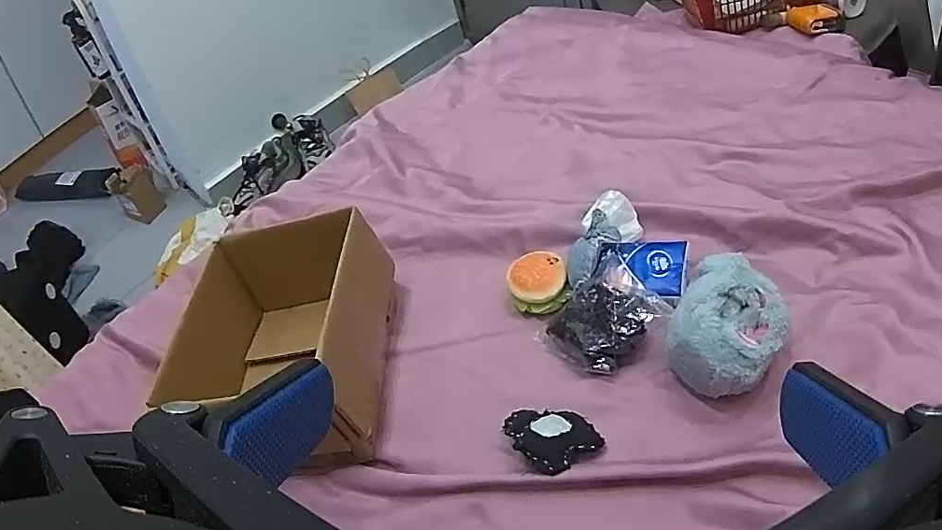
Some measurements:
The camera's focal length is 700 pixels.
If the fluffy blue plush @ (727, 325) tows the burger toy behind it, which way is the pair heading in the image, right or left?
Options: left | right
right

If the burger toy were exchanged with the fluffy blue plush @ (727, 325), would the burger toy have to travel leftward in the camera's view?
Options: no | yes
no

Suppose the wrist-camera picture is spun 180 degrees. Of the grey bagged plush @ (601, 236) or the fluffy blue plush @ (727, 325), which ends up closer to the image's top?
Options: the fluffy blue plush | the grey bagged plush
the fluffy blue plush

